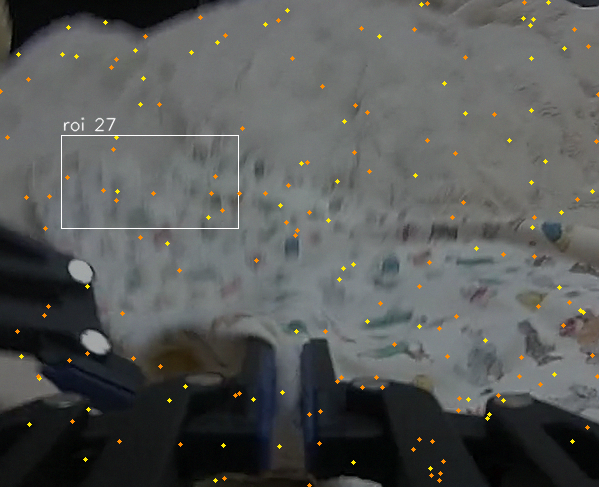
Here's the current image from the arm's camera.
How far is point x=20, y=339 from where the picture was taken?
8.0 inches.

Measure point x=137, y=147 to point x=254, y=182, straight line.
6.3 inches.

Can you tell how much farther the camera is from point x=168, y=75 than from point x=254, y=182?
7.1 inches.

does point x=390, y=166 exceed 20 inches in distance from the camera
Yes.

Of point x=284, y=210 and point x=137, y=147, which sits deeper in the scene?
Point x=137, y=147.

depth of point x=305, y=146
25.5 inches.

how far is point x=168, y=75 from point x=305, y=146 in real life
9.5 inches.

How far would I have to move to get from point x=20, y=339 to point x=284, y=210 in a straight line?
14.0 inches.

